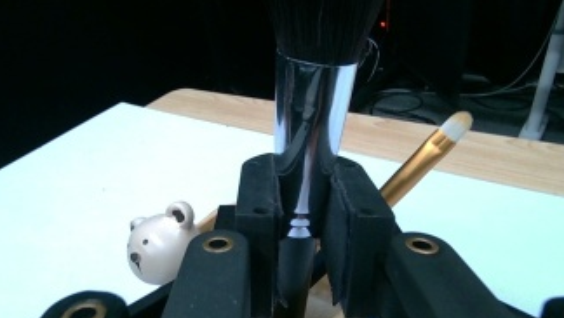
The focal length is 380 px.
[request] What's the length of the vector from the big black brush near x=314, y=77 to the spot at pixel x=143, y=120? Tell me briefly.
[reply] It's about 412 mm.
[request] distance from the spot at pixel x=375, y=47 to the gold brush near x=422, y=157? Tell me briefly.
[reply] Roughly 1752 mm in a straight line.
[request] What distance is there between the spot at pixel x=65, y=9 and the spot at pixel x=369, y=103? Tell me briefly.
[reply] Looks like 1302 mm.
